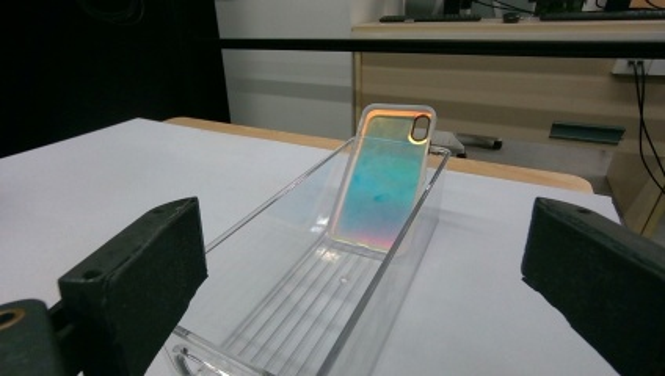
- Please report the distance between the lens and pixel 396,221.
Options: 0.14 m | 0.03 m | 0.07 m | 0.30 m
- 0.30 m
- What's the camera's distance to pixel 417,80?
Options: 6.30 m | 1.41 m | 13.30 m | 2.98 m
- 1.41 m
- what's the real distance pixel 417,80 to pixel 350,107
Options: 0.19 m | 0.33 m
- 0.33 m
- camera to pixel 350,107 distance pls
Options: 0.93 m | 1.58 m | 0.54 m
- 1.58 m
- Quick one: depth of pixel 309,326?
Options: 0.43 m | 0.23 m | 0.80 m
- 0.23 m
- Now determine: pixel 425,315 or pixel 115,112, which is farther from the camera?
Options: pixel 115,112 | pixel 425,315
- pixel 115,112
